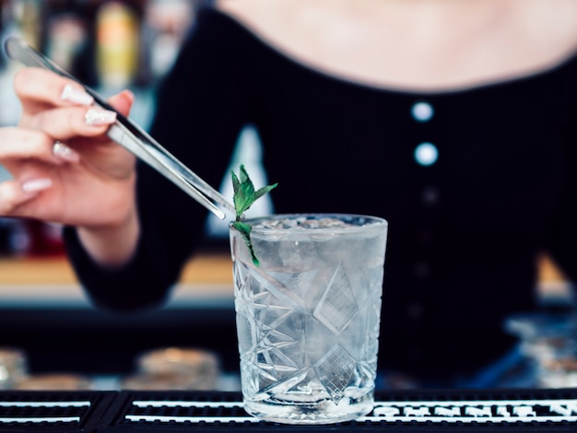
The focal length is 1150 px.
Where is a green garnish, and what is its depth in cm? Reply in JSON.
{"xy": [244, 204], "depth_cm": 61.9}
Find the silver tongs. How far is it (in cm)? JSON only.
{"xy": [132, 135], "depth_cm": 68.8}
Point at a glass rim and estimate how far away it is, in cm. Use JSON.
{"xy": [337, 216], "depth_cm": 66.6}
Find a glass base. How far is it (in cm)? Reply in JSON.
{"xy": [312, 409], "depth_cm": 61.8}
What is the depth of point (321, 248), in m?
0.607
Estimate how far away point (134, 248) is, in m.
0.934
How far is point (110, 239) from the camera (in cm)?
90.2
